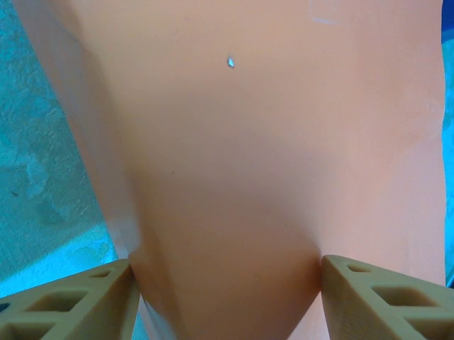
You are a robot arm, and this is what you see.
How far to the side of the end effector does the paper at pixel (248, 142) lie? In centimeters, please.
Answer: Right: 0.8 centimetres
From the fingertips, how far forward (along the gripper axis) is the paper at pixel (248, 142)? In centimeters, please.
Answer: 2.3 centimetres
